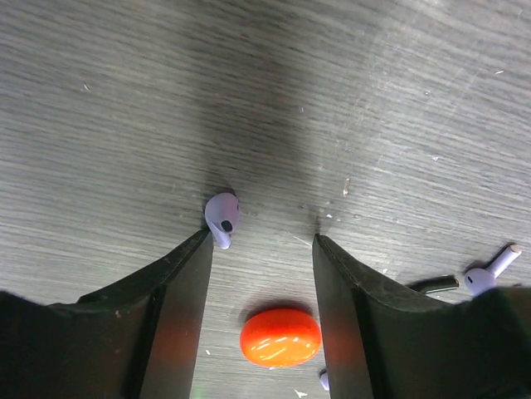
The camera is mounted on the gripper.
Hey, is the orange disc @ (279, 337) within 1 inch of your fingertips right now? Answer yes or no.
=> no
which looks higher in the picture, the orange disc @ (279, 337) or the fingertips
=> the fingertips
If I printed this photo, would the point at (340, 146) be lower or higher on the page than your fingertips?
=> higher
